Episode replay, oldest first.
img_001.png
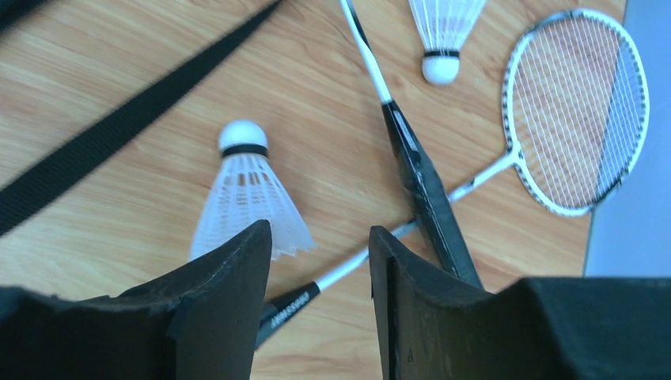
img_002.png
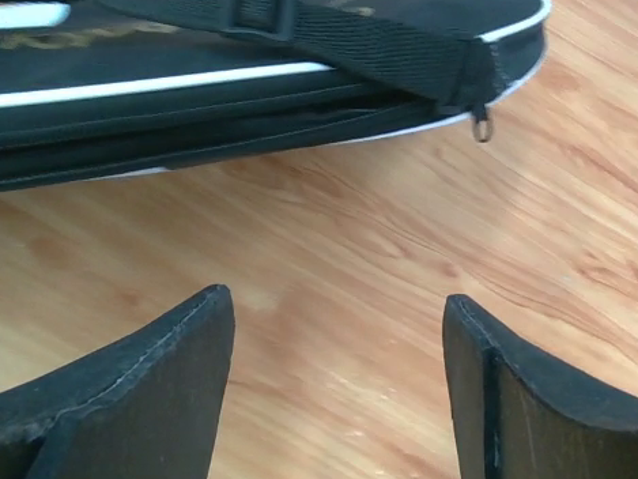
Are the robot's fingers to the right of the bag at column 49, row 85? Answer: yes
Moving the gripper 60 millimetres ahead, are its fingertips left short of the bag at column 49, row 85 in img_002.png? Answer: no
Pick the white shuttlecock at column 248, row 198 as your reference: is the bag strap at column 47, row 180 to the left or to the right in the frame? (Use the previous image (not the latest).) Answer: left
